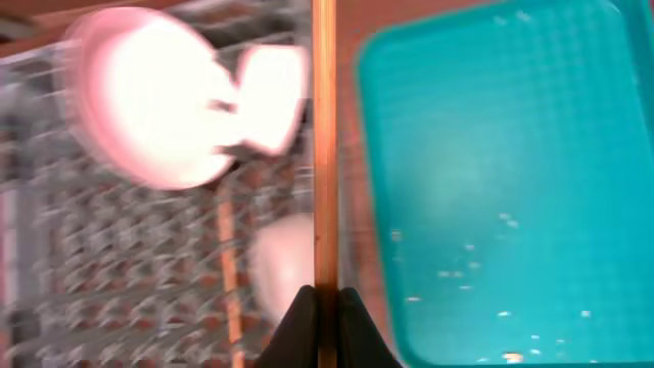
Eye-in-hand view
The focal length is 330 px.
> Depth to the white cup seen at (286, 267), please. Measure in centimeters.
29 cm
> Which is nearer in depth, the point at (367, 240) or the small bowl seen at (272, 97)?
The small bowl seen at (272, 97)
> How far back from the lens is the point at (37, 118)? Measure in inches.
19 in
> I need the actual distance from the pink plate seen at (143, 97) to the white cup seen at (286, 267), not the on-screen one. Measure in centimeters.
23 cm
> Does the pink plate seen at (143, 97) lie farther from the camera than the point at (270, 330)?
No
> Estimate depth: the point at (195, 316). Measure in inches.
17 in
